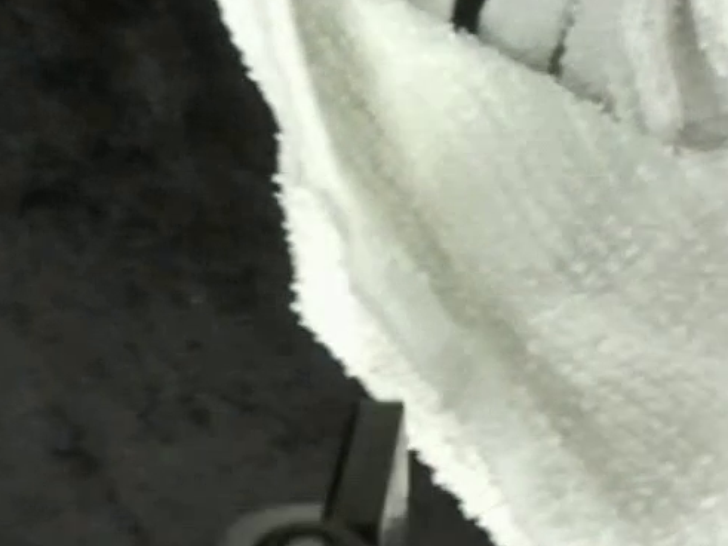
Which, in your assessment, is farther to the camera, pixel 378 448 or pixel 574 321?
pixel 574 321

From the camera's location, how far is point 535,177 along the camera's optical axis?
7.16 inches

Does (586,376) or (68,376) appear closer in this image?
(586,376)

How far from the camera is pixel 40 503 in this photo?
0.793ft

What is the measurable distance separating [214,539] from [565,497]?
8.7cm

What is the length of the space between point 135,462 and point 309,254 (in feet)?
0.210

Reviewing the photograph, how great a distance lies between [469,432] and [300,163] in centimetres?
6.0

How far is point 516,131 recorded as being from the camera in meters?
0.184

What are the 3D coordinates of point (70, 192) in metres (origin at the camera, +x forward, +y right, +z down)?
(0.224, -0.057, -0.016)

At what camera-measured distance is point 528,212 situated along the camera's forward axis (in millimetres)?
183

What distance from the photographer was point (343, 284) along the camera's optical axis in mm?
210

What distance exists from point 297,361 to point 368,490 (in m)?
0.101

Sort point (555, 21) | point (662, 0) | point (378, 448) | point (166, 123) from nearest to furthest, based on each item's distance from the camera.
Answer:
1. point (378, 448)
2. point (662, 0)
3. point (555, 21)
4. point (166, 123)

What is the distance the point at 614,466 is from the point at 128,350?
0.104m

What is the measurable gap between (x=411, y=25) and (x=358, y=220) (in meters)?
0.036

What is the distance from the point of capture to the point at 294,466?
0.771 feet

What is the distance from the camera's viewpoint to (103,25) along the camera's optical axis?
0.705 ft

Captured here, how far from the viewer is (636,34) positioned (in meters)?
0.176

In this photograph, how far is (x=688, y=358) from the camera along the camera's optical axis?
175mm

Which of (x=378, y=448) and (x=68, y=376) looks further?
(x=68, y=376)

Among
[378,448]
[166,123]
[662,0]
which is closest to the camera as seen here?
[378,448]

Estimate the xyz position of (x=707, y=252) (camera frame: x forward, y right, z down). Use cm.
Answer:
(16.9, 5.5, -0.3)

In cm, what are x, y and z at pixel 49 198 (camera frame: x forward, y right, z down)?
(22.4, -6.1, -1.5)
